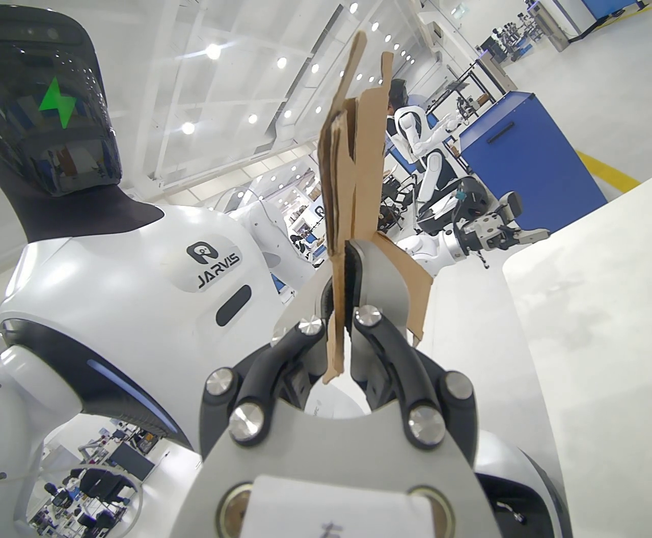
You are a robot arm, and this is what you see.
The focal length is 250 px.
> From this vantage point, how far off is the spot at 574,465?
0.29 m.
> For the log: distance between the spot at 191,123 and the spot at 465,436?
5.58 m.
> Quick one: depth of the spot at 202,33?
3.27 m.
